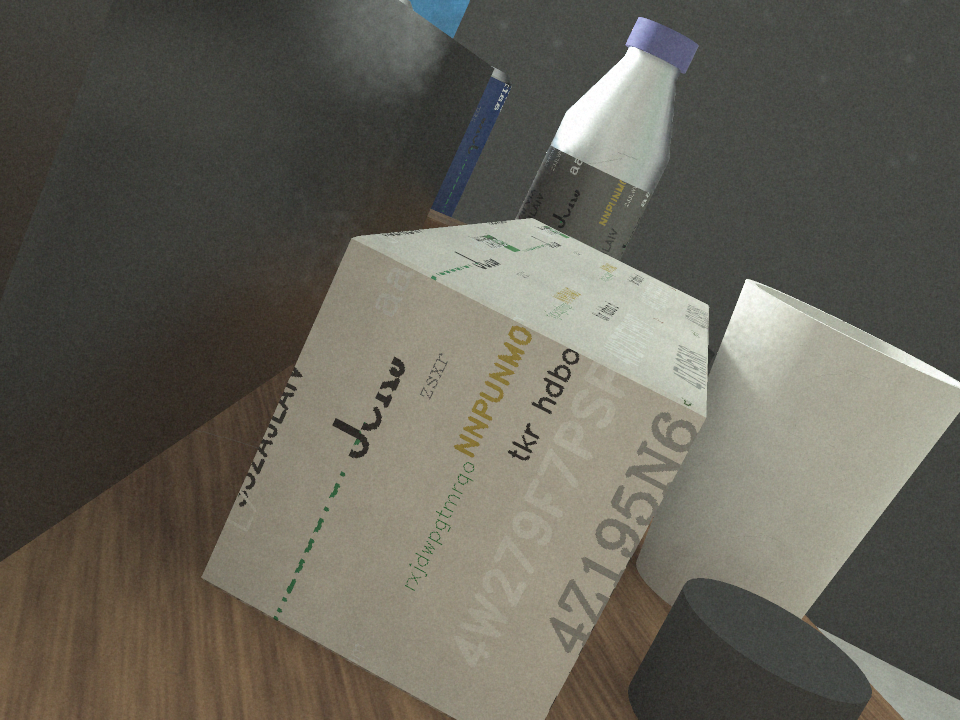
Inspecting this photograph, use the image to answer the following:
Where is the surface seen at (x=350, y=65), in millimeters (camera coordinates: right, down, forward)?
(-31, -71, 272)

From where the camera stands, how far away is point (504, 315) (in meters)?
0.205

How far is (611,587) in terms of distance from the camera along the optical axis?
0.208 metres

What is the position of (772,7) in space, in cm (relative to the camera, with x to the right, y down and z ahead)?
(67.0, -80.8, 260.6)

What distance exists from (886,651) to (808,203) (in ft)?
3.628

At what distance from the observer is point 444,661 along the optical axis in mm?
216

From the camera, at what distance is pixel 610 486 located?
8.08 inches

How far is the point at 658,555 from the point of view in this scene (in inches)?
13.23

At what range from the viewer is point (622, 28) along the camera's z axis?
2.673m

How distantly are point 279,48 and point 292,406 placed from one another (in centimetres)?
6.8

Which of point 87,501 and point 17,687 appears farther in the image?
point 87,501

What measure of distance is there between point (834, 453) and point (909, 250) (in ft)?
8.221

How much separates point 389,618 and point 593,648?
0.258 ft

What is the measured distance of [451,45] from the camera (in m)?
0.392

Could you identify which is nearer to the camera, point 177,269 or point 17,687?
point 17,687

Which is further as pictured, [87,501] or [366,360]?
[87,501]

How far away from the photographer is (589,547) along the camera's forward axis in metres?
0.207
